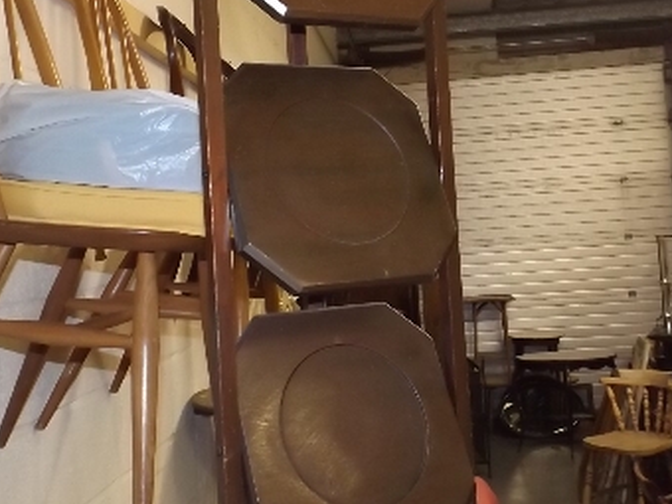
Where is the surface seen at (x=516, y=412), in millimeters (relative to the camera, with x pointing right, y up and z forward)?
(1506, -1325, 7664)

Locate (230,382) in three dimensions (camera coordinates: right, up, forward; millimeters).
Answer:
(-124, -152, 1070)

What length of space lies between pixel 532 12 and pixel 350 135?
7498 mm

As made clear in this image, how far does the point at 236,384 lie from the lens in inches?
42.4

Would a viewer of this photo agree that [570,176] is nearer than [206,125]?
No

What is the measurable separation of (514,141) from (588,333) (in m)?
1.91

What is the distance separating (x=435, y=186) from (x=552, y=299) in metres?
7.54

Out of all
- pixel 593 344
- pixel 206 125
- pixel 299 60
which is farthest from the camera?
pixel 593 344

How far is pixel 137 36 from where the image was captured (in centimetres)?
224

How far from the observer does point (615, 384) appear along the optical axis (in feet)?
16.7

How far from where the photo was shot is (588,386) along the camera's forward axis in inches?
314

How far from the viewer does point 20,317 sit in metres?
1.65

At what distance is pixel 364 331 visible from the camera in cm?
118

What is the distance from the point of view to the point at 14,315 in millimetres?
1629

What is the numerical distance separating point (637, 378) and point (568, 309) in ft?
11.3

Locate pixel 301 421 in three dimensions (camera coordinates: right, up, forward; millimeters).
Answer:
(-42, -203, 1102)

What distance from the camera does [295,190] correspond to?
1094 mm

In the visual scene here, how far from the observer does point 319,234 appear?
1.07m

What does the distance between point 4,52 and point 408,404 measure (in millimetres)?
979

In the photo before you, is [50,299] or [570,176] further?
[570,176]

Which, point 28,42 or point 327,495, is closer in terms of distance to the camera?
point 327,495

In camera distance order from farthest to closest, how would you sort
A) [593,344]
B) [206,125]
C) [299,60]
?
[593,344]
[299,60]
[206,125]

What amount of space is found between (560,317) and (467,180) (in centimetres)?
153
